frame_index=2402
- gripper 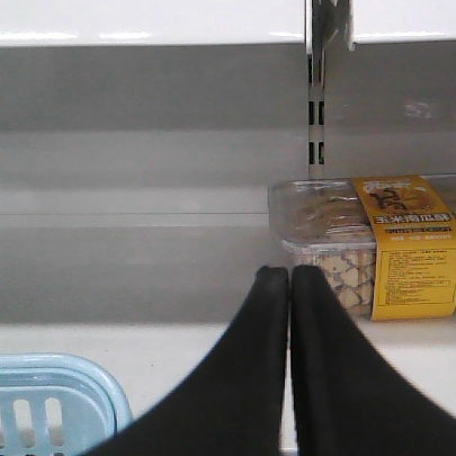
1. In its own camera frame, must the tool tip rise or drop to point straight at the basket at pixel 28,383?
Looks like down.
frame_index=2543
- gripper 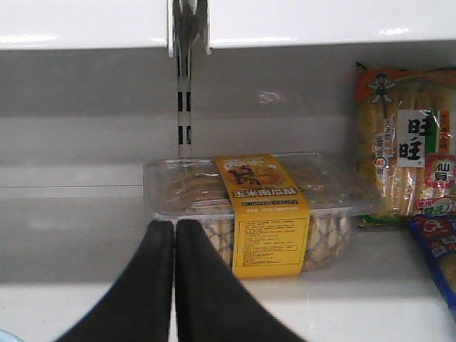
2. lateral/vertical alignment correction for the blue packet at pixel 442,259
Move 275 mm to the right and 201 mm down to align with the blue packet at pixel 442,259.
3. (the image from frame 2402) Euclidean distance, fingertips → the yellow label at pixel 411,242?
I'd put it at 346 mm.
